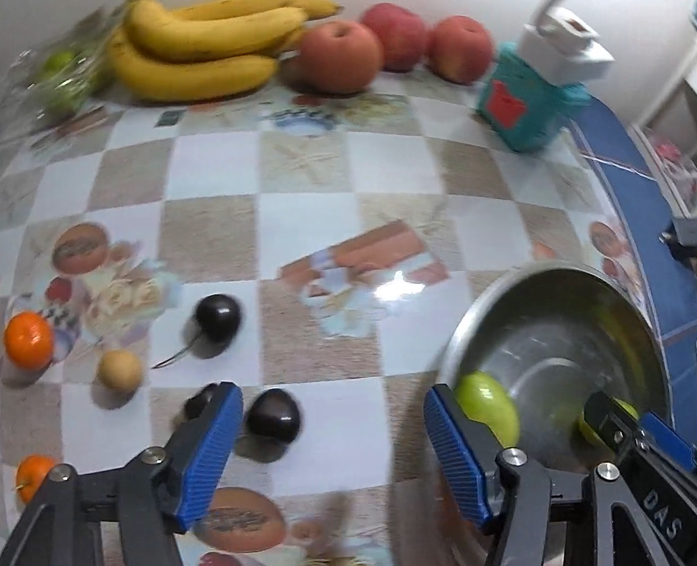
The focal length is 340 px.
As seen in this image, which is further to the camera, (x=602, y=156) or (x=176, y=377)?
(x=602, y=156)

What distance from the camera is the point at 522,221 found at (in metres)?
0.249

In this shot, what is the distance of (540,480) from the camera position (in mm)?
62

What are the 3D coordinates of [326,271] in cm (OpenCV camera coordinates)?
(-1.3, -0.7, 20.7)

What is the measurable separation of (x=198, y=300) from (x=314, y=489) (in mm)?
126

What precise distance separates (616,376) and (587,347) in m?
0.044

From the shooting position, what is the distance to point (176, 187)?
0.695 ft

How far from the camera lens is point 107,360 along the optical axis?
0.144 m

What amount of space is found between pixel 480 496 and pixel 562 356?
0.631 ft

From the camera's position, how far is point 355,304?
20.1 centimetres

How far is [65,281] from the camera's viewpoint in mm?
175

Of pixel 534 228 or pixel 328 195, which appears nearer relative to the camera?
pixel 328 195

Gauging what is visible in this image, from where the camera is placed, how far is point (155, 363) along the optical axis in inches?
6.66

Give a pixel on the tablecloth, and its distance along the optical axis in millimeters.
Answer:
[223, 217], 209 millimeters

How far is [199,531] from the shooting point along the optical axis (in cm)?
13.6

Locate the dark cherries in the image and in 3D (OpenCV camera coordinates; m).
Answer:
(219,316), at (-0.066, 0.017, 0.167)

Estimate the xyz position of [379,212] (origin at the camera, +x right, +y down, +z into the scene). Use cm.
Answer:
(2.1, -4.8, 22.8)

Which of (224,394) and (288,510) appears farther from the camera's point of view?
(288,510)
